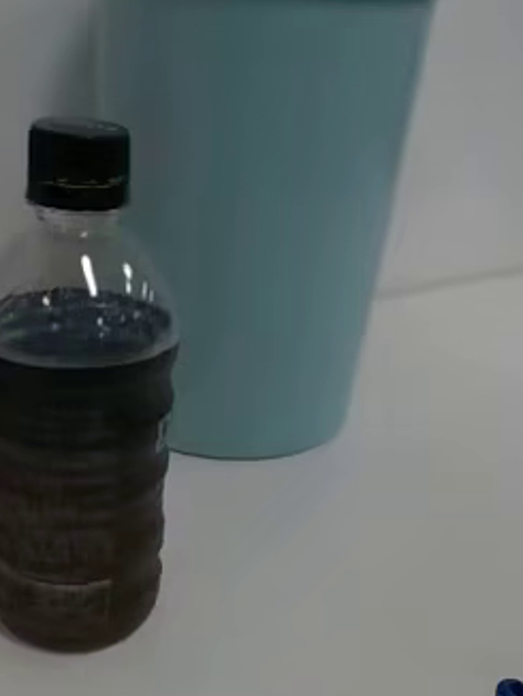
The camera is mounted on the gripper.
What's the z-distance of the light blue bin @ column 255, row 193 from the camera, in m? 0.387m
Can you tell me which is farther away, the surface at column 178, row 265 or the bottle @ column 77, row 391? the surface at column 178, row 265
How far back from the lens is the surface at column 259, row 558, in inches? 14.5in
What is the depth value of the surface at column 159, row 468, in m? 0.292m
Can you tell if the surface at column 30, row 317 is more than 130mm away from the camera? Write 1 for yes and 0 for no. 1
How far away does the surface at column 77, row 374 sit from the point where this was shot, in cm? 25.3cm
